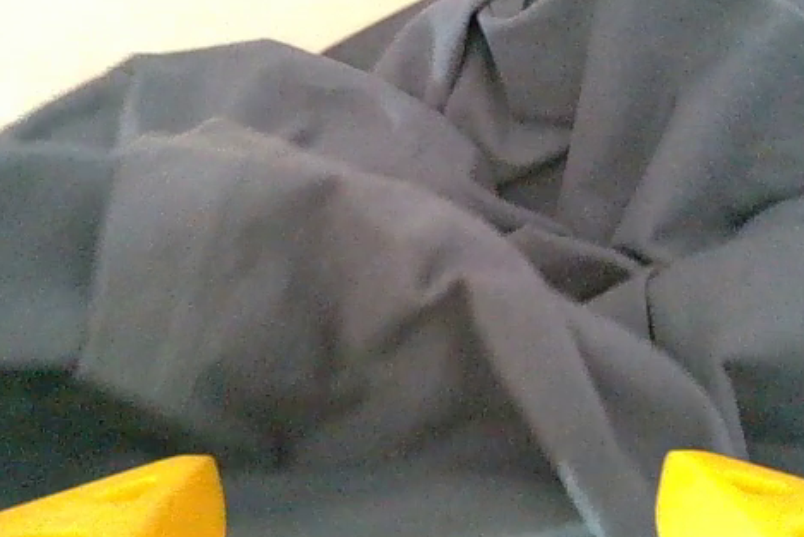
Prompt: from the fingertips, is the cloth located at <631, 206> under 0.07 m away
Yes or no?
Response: No.

